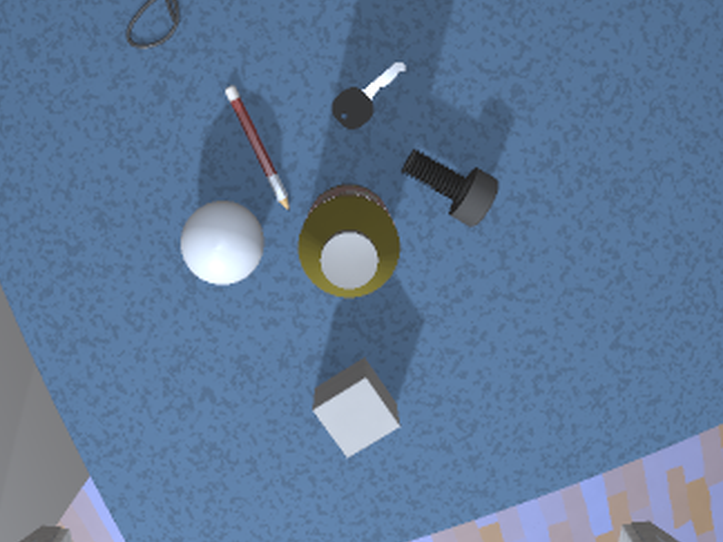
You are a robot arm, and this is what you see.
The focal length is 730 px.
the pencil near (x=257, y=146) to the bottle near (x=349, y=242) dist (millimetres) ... 151
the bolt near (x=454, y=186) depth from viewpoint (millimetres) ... 486
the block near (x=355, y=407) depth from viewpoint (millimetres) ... 496
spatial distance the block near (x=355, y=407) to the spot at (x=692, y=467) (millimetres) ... 1333
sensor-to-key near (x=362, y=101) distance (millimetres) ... 496
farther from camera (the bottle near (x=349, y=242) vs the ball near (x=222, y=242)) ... ball
